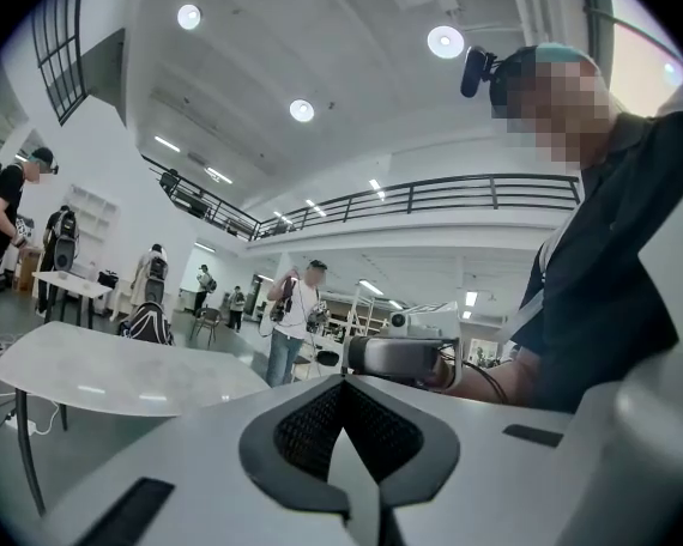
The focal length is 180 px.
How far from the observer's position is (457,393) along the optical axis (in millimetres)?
230

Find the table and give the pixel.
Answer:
(114, 378)

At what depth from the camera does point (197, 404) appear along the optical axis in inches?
16.68

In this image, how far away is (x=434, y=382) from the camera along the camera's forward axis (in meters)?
0.176

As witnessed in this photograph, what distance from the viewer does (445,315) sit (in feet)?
0.604
